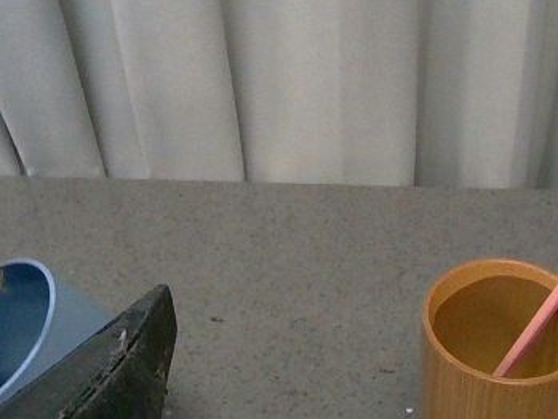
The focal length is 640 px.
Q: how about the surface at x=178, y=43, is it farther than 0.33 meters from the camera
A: yep
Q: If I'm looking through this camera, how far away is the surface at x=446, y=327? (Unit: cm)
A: 33.2 centimeters
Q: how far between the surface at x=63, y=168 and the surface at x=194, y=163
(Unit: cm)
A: 13.7 centimeters
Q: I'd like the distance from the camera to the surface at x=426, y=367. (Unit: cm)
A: 31.2 centimeters
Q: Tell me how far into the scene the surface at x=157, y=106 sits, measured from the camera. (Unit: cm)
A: 61.1 centimeters
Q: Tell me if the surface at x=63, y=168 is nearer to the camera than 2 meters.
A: yep
